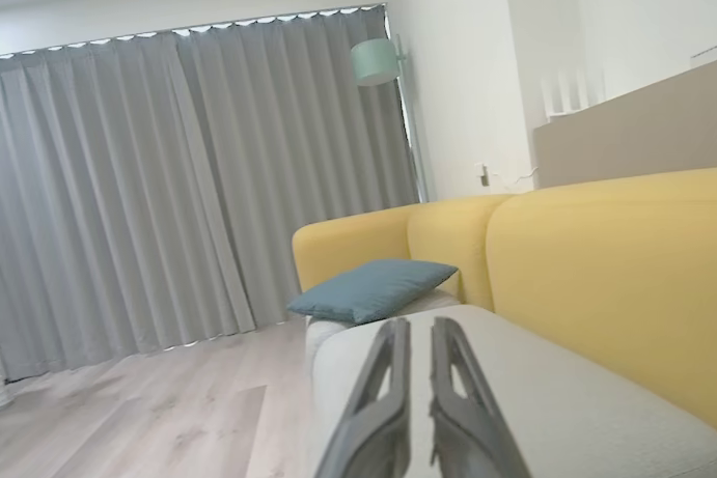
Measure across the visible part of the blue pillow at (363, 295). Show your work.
Physical size ≈ 50.0 cm
Opposite edges: (312, 317), (441, 263)
Apparent size = √((441 − 312)² + (317 − 263)²) = 140 px
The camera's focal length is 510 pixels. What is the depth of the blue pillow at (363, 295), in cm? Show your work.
Distance = focal length × physical size / apparent size = 510 × 50.0 / 140 = 182.1 cm
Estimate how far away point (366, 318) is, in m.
1.61
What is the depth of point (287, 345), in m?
3.00
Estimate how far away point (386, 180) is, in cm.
371.3
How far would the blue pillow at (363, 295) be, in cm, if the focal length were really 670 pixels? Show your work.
Distance = focal length × physical size / apparent size = 670 × 50.0 / 140 = 239.3 cm
